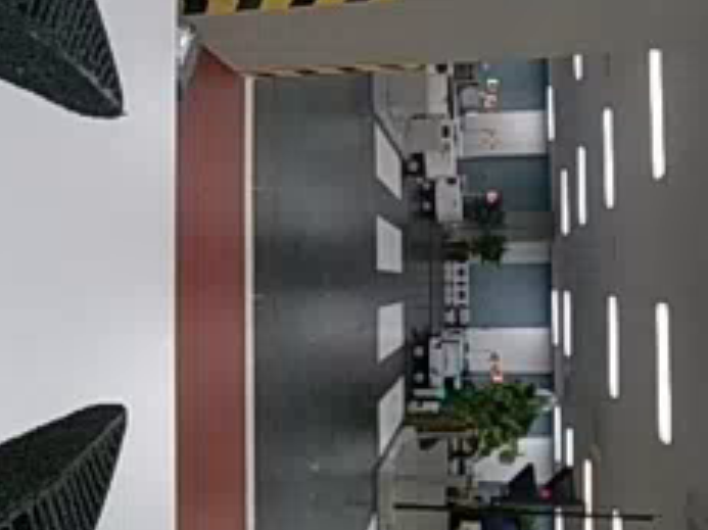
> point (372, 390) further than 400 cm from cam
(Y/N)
Y
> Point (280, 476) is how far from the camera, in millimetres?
Approximately 3582 mm.
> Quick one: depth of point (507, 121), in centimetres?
974.0 cm, roughly.
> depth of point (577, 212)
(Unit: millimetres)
It's roughly 9007 mm from the lens.
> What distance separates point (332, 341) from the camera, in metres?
The depth is 4.776 m.
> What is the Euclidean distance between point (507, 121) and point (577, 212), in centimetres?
178.4 cm
